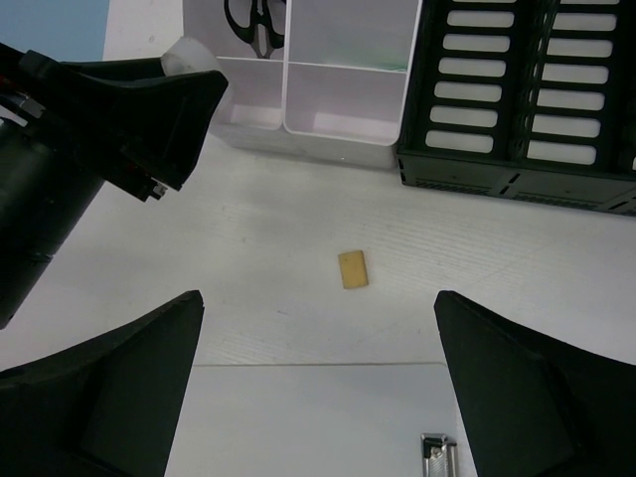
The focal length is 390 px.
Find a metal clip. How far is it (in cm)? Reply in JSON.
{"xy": [438, 447], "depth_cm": 32.6}
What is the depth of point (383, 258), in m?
0.36
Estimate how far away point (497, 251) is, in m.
0.33
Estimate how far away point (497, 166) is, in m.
0.26
